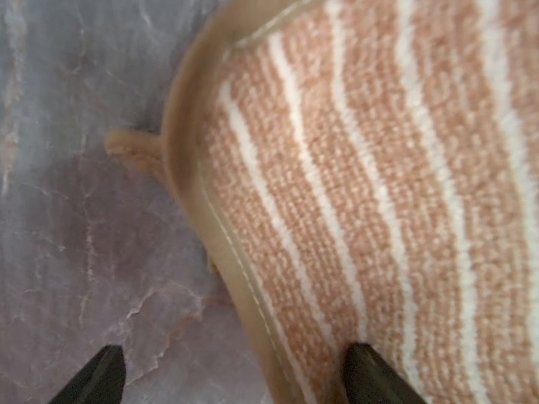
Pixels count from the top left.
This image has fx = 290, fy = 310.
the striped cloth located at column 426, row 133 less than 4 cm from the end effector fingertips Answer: No
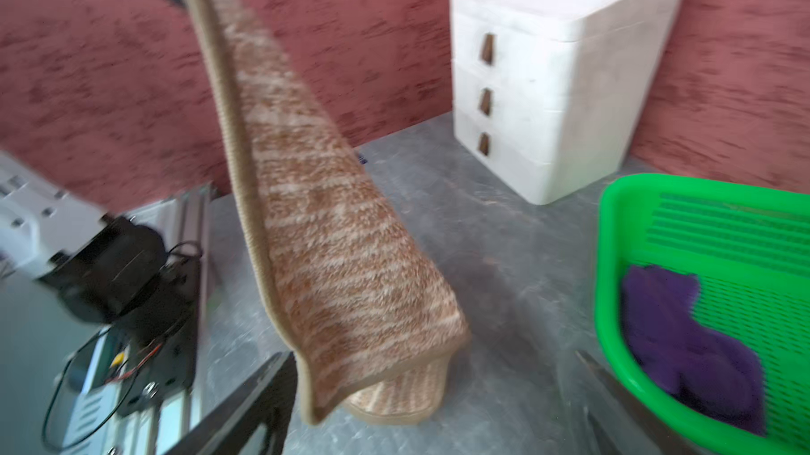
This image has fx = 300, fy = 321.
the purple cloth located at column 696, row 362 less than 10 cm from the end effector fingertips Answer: No
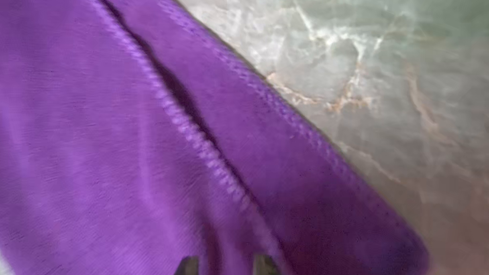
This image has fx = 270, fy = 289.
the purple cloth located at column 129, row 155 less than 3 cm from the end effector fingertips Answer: No
